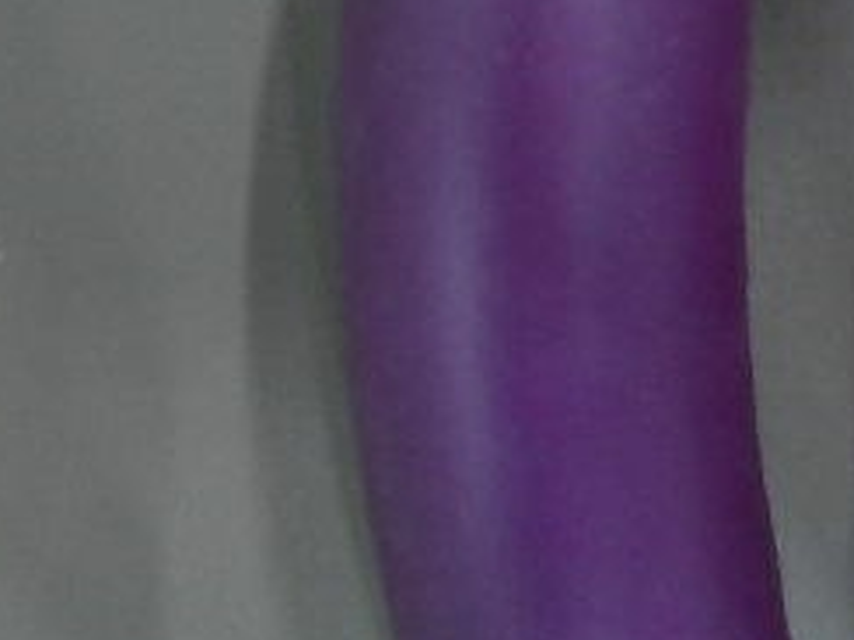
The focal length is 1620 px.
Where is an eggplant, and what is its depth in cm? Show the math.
Location: (540, 61)
Opposite edges: (344, 292), (745, 257)
Span in pixels = √((745 − 344)² + (292 − 257)²) = 403 px
Physical span ≈ 3.8 cm
Distance from the camera = focal length × physical span ÷ span in pixels = 1620 × 3.8 ÷ 403 = 15.3 cm
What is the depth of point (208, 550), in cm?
18.8
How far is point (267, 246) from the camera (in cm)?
18.3
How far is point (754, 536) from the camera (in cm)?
15.6
